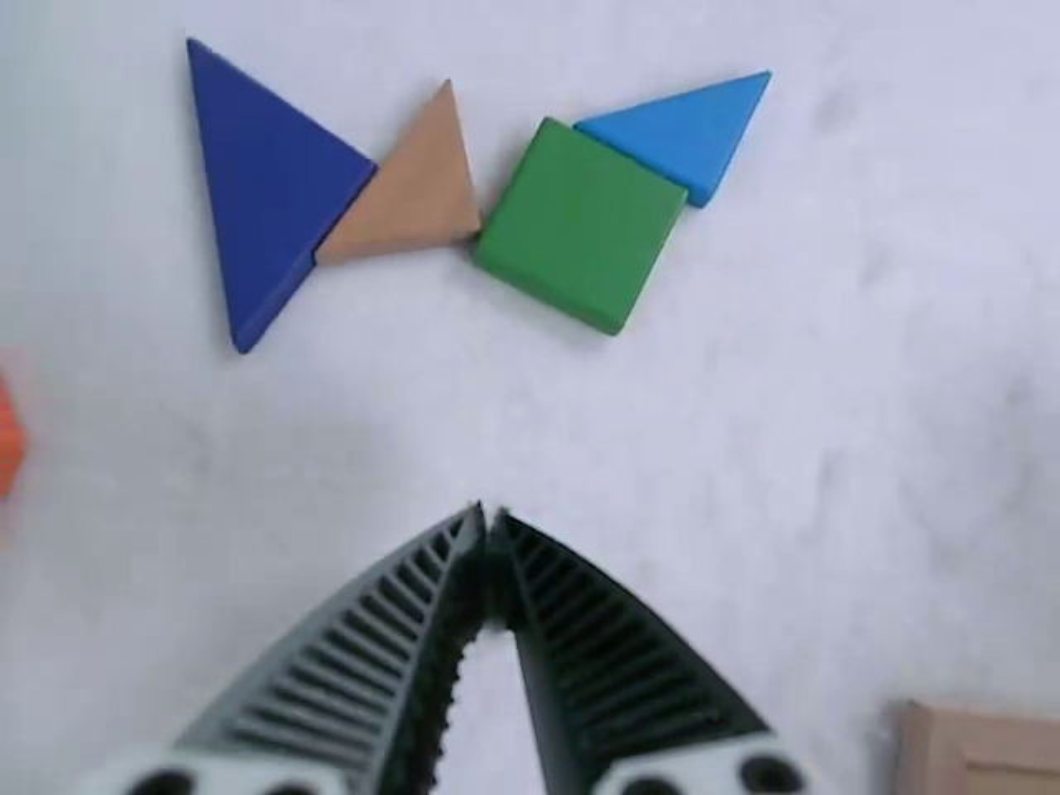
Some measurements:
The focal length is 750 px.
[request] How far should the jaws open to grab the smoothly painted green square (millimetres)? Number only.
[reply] 36
